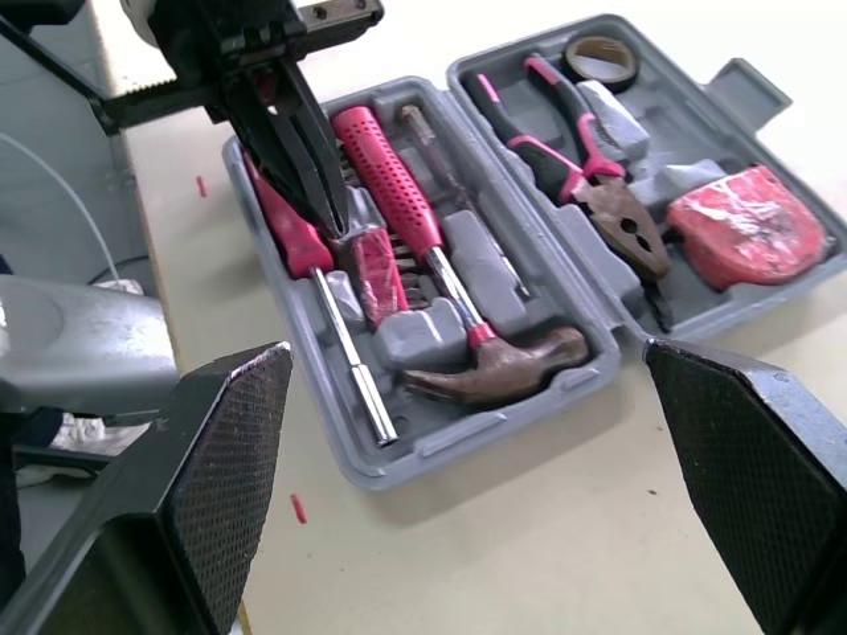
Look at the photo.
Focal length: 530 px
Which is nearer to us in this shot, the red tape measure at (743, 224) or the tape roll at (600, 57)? red tape measure
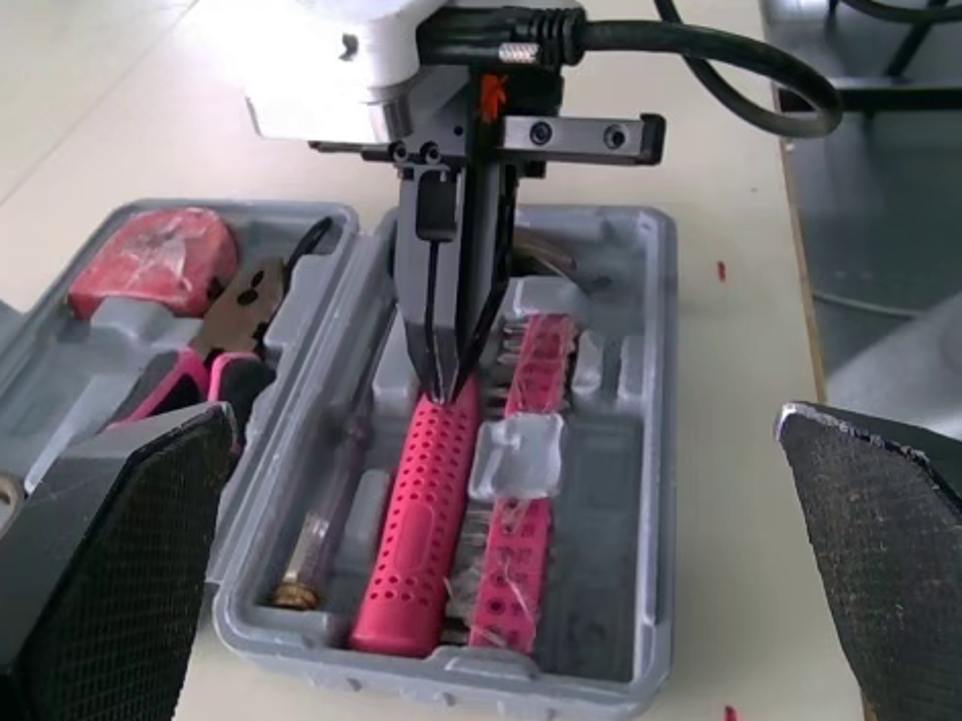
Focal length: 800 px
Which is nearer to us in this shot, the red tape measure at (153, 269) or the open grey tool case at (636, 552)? open grey tool case
